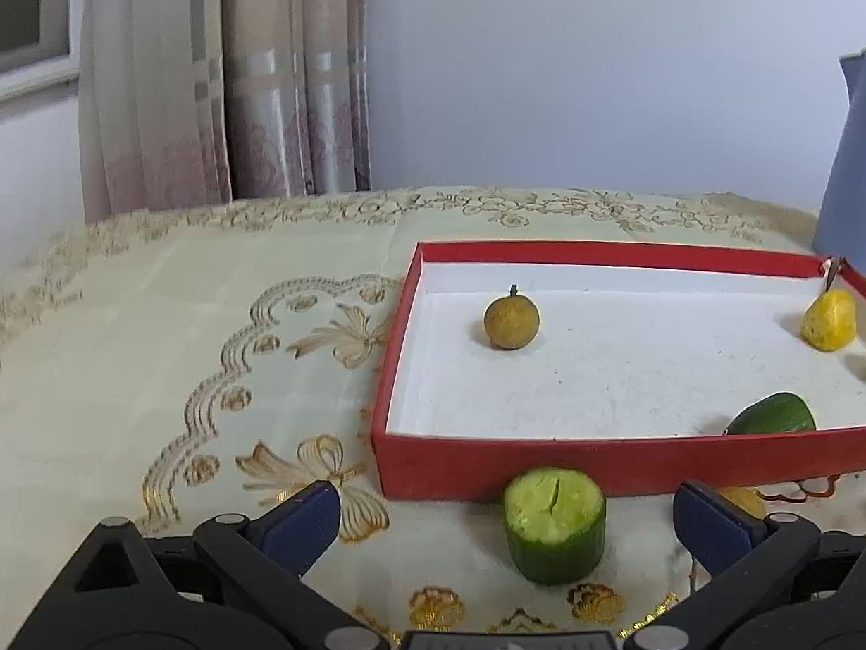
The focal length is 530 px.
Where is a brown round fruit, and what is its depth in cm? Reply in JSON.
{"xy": [510, 322], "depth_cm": 27.6}
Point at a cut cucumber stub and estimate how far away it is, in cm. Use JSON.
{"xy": [554, 524], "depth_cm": 15.7}
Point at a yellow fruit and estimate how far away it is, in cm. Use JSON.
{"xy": [829, 320], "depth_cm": 29.2}
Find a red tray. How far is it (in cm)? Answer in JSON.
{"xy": [653, 465], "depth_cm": 19.1}
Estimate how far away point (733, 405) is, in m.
0.26
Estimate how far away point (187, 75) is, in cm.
62.4
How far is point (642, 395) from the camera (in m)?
0.26
